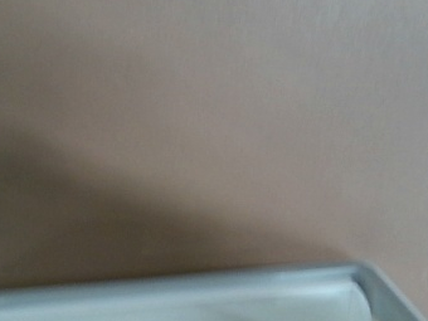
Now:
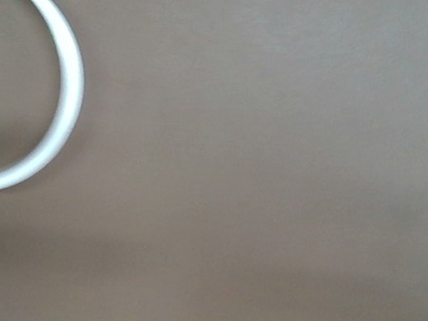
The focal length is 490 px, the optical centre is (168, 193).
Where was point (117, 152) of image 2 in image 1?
out of view
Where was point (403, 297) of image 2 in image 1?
[265, 192]
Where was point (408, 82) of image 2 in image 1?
out of view
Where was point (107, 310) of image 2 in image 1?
out of view
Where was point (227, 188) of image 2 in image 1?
out of view
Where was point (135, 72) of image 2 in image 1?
out of view
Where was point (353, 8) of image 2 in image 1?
out of view
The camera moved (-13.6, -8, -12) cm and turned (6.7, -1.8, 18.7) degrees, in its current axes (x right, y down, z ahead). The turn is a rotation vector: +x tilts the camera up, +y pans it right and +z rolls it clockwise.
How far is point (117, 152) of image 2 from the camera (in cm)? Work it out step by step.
In image 1: out of view, so can't triangulate
Depth ≈ 37.2 cm
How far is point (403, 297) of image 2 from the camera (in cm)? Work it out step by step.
In image 1: (265, 192)
Lens distortion: small
Without the rotation = (265, 192) rotated by (-6.7, 1.8, -18.7) degrees = (285, 215)
Parallax in x = 285 − 403 = -118 px
Pixels from centre = 285 − 168 = 117 px
Depth = (focal length × move right − pixels from centre × move ahead) ÷ parallax = (490 × (-13.6) − 117 × (-12)) ÷ (-118) = (-6664 − (-1404)) ÷ (-118) = -5260 ÷ (-118) = 44.6 cm
